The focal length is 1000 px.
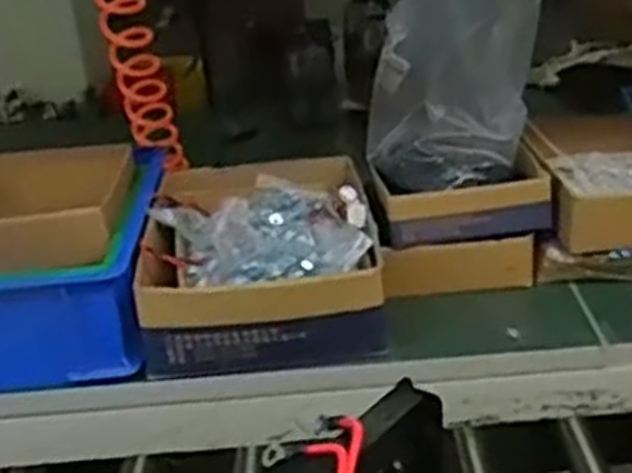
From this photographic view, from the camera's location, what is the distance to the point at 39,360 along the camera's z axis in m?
0.72

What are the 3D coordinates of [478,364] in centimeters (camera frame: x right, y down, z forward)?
(11.8, 9.3, 71.7)

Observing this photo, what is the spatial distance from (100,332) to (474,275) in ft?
0.95

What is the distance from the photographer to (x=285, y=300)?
2.293ft

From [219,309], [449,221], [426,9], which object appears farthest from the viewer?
[426,9]

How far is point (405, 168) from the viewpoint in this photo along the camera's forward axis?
0.85 meters

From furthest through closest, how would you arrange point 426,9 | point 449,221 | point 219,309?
point 426,9
point 449,221
point 219,309

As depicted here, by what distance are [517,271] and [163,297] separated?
0.29 meters

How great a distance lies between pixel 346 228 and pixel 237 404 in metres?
0.16

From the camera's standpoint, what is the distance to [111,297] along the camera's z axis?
0.70 m

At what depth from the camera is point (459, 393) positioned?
28.13 inches

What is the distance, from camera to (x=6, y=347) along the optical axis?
713 mm

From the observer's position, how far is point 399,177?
85.2cm

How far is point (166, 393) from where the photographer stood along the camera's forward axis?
28.82 inches

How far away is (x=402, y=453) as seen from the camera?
0.54m

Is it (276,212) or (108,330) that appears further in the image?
(276,212)

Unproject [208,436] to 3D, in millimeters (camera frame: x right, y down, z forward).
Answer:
(-79, 148, 742)

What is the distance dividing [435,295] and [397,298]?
3.2cm

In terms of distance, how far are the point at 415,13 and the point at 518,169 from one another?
161mm

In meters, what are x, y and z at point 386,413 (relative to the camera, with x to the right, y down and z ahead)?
(0.038, 0.095, 0.533)

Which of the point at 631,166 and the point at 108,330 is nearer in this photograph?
the point at 108,330

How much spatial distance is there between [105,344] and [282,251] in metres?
0.14

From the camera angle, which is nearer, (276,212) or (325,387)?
(325,387)
